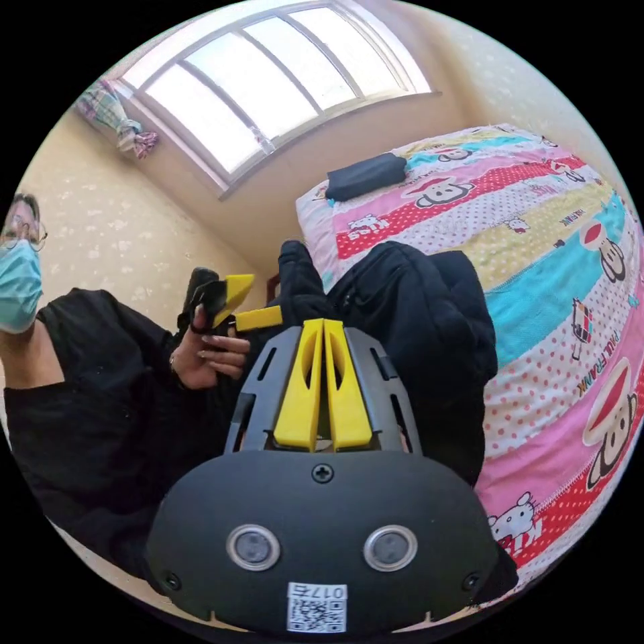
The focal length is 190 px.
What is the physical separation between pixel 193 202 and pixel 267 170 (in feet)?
2.434

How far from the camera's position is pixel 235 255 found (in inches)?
70.73

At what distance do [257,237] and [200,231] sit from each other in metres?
0.573

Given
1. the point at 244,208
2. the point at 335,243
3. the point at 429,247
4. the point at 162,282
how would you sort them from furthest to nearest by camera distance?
the point at 244,208 → the point at 162,282 → the point at 335,243 → the point at 429,247

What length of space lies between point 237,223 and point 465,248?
1846mm

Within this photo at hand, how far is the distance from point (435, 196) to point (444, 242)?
0.864 feet

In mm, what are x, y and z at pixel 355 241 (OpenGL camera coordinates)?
(103, 268, -533)

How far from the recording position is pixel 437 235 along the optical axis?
40.2cm

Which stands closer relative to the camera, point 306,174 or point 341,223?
point 341,223

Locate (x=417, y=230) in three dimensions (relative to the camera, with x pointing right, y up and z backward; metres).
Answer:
(0.266, 0.273, -0.441)

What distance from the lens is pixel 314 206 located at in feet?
2.689

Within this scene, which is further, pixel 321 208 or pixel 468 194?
pixel 321 208

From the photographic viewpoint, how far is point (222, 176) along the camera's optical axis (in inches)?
48.45

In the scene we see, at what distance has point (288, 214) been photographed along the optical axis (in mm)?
1570

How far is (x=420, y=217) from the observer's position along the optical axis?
1.506 ft

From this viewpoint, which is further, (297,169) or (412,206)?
(297,169)

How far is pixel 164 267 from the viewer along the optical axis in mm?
984

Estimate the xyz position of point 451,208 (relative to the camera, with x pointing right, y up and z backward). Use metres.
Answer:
(0.390, 0.363, -0.416)

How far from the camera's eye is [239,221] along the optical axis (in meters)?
1.519

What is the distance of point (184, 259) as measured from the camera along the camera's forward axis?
3.895 ft

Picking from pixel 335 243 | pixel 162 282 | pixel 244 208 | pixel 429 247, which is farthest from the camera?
pixel 244 208

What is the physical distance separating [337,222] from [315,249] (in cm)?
14.0

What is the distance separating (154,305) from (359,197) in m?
1.262
